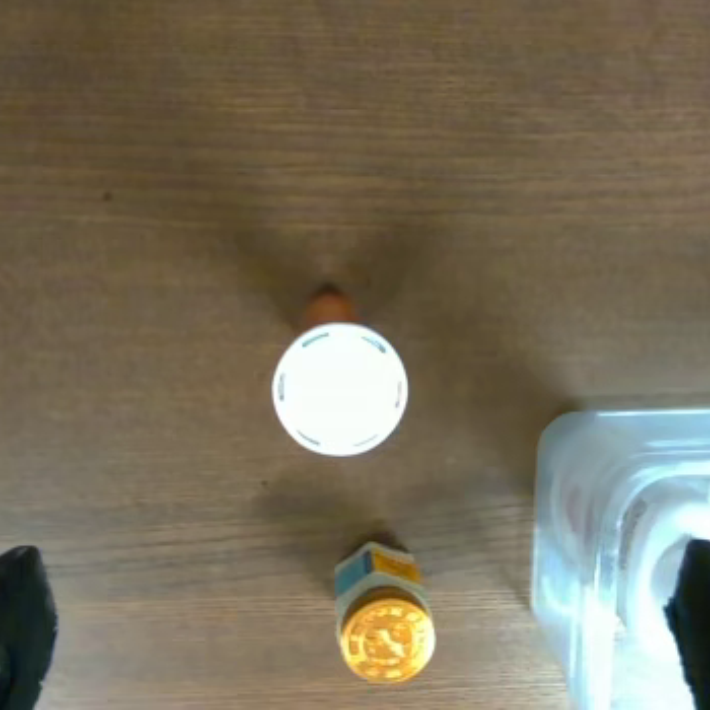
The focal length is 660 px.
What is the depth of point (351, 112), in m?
0.287
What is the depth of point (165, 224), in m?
0.288
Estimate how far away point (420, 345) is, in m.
0.305
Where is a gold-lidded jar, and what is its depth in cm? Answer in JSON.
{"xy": [382, 609], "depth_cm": 26.9}
